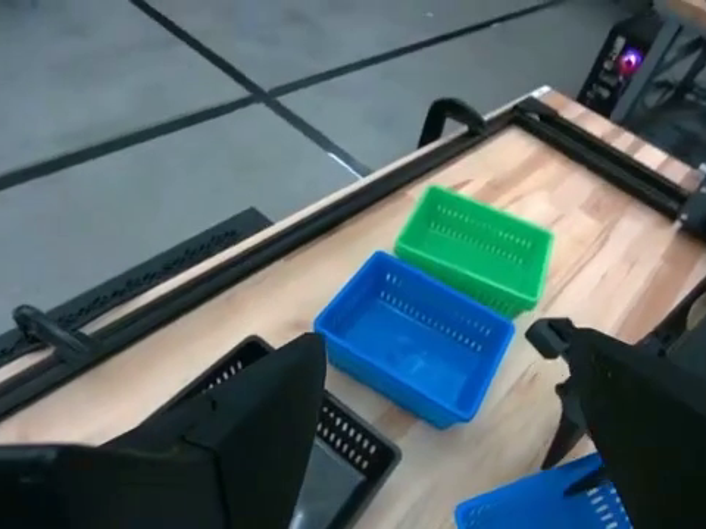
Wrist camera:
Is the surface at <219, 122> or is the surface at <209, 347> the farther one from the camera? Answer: The surface at <219, 122>.
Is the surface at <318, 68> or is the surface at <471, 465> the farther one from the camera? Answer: The surface at <318, 68>.
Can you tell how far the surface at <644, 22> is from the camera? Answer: Roughly 7.4 ft.
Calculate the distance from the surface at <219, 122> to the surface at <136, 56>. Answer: Roughly 2.1 ft.
